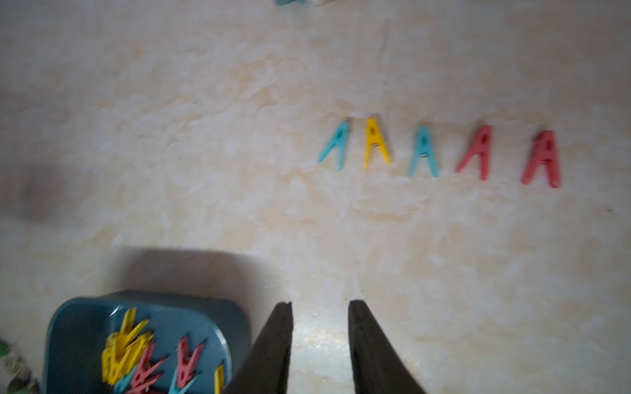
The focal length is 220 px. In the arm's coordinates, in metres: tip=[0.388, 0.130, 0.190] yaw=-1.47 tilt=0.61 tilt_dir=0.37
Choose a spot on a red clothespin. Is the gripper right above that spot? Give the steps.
Red clothespin: at (544, 155)
Spot straight below the gripper: (344, 258)
Offset right in the picture ≈ 0.206 m
Offset up in the picture ≈ 0.105 m
Picture right, in the arm's axes = (cos(yaw), sin(yaw)) = (cos(-1.47), sin(-1.47)) = (0.101, -0.995)
Picture up, in the arm's axes = (-sin(yaw), cos(yaw)) = (0.995, 0.101)
Move = offset right · picture right + offset up · picture up = 0.206 · (0.101, -0.995) + 0.105 · (0.995, 0.101) = (0.125, -0.194) m
Target = tip + move = (0.388, 0.130) + (0.125, -0.194) = (0.513, -0.064) m
Distance to move = √(0.125² + (-0.194)²) = 0.231 m
Lined up (within 0.02 m)? 0.231 ≥ 0.02, so no
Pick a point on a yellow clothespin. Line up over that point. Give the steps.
Yellow clothespin: at (373, 133)
Spot straight below the gripper: (344, 258)
Offset right in the picture ≈ 0.036 m
Offset up in the picture ≈ 0.138 m
Picture right, in the arm's axes = (cos(yaw), sin(yaw)) = (cos(-1.47), sin(-1.47)) = (0.101, -0.995)
Picture up, in the arm's axes = (-sin(yaw), cos(yaw)) = (0.995, 0.101)
Move = offset right · picture right + offset up · picture up = 0.036 · (0.101, -0.995) + 0.138 · (0.995, 0.101) = (0.141, -0.022) m
Target = tip + move = (0.388, 0.130) + (0.141, -0.022) = (0.529, 0.108) m
Distance to move = √(0.141² + (-0.022)²) = 0.143 m
Lined up before the move (within 0.02 m)? 0.143 ≥ 0.02, so no
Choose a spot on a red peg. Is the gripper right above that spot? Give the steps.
Red peg: at (187, 363)
Spot straight below the gripper: (344, 258)
Offset right in the picture ≈ -0.205 m
Offset up in the picture ≈ -0.132 m
Picture right, in the arm's axes = (cos(yaw), sin(yaw)) = (cos(-1.47), sin(-1.47)) = (0.101, -0.995)
Picture up, in the arm's axes = (-sin(yaw), cos(yaw)) = (0.995, 0.101)
Move = offset right · picture right + offset up · picture up = -0.205 · (0.101, -0.995) + (-0.132) · (0.995, 0.101) = (-0.152, 0.191) m
Target = tip + move = (0.388, 0.130) + (-0.152, 0.191) = (0.236, 0.321) m
Distance to move = √((-0.152)² + 0.191²) = 0.244 m
Lined up (within 0.02 m)? 0.244 ≥ 0.02, so no
